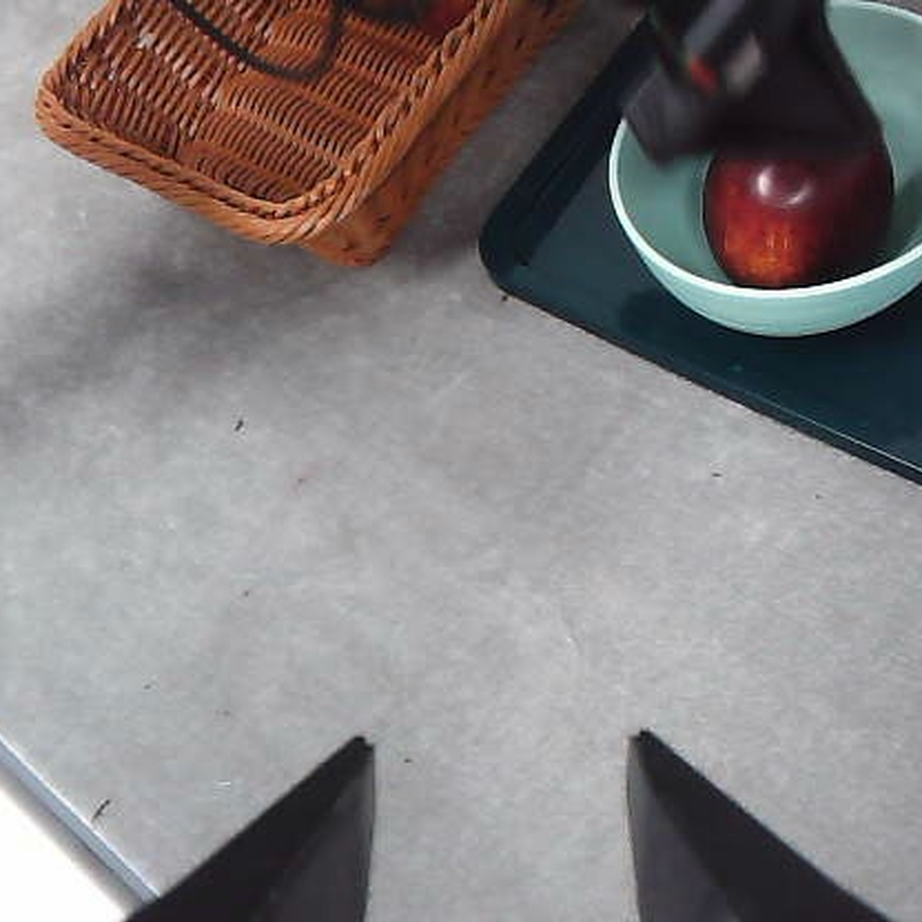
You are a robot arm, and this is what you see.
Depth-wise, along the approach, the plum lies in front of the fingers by 23 cm.
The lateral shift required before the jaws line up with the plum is 9 cm to the right.
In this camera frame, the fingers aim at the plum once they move up.
